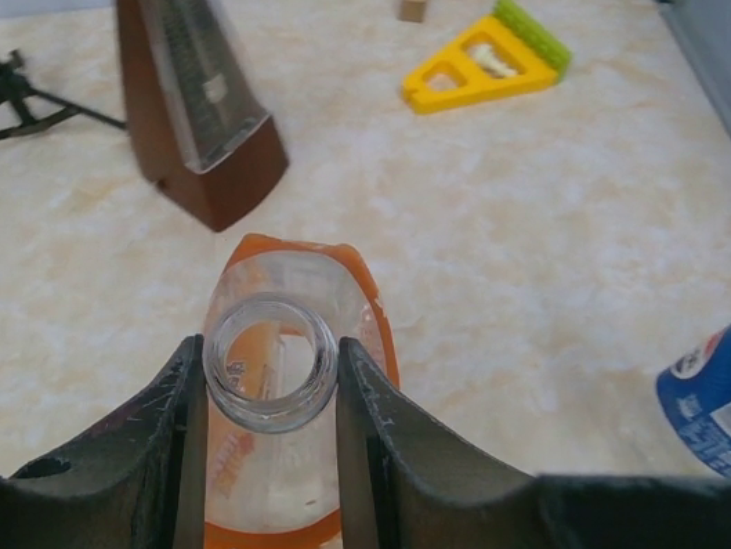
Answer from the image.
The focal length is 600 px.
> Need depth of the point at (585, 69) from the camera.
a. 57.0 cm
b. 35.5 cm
a. 57.0 cm
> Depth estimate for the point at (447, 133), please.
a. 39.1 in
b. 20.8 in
b. 20.8 in
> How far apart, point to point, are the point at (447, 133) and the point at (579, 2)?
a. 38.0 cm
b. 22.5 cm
b. 22.5 cm
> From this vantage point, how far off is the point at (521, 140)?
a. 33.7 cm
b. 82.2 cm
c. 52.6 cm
c. 52.6 cm
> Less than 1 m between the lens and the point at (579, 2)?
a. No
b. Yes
b. Yes
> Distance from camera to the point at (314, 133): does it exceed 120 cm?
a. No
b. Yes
a. No
